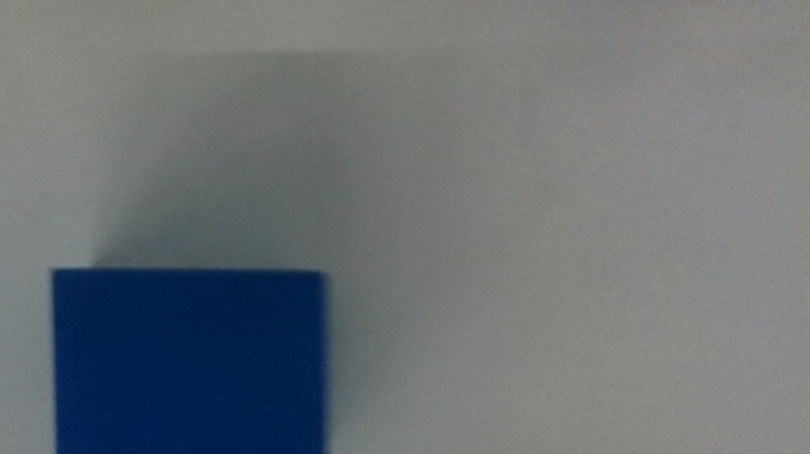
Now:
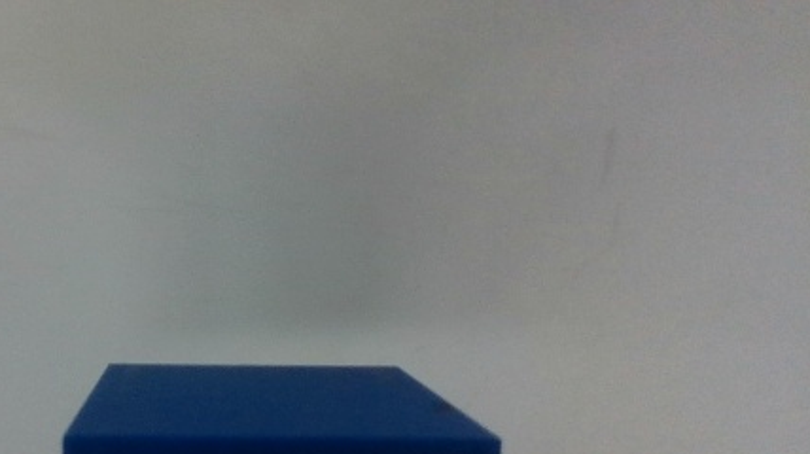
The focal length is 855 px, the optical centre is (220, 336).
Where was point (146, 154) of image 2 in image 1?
[27, 151]
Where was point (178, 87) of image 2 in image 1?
[55, 77]
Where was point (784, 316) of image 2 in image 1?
[792, 275]
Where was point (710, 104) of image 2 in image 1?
[681, 31]
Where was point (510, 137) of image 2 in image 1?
[432, 94]
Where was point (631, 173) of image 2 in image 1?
[584, 121]
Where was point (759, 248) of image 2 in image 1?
[755, 196]
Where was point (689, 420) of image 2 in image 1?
[676, 403]
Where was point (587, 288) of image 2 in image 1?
[537, 259]
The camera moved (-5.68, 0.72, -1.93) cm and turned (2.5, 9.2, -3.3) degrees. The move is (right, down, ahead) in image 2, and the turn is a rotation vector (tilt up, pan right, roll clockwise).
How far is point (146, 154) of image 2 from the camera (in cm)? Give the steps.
In image 1: (27, 151)
Lens distortion: small
Corrected for the turn = (27, 151) rotated by (-2.5, -9.2, 3.3) degrees = (-111, 166)
Disparity in x = -111 - 146 = -257 px
Pixels from centre = -111 - 220 = -331 px
Depth = (focal length * move right - pixels from centre * move ahead) / disparity = (855 * (-5.68) - (-331) * (-1.93)) / (-257) = (-4856.4 - 638.83) / (-257) = -5495.23 / (-257) = 21.4 cm
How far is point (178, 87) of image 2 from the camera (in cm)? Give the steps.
In image 1: (55, 77)
Lens distortion: small
Corrected for the turn = (55, 77) rotated by (-2.5, -9.2, 3.3) degrees = (-75, 94)
Disparity in x = -75 - 178 = -253 px
Pixels from centre = -75 - 220 = -295 px
Depth = (focal length * move right - pixels from centre * move ahead) / disparity = (855 * (-5.68) - (-295) * (-1.93)) / (-253) = (-4856.4 - 569.35) / (-253) = -5425.75 / (-253) = 21.4 cm
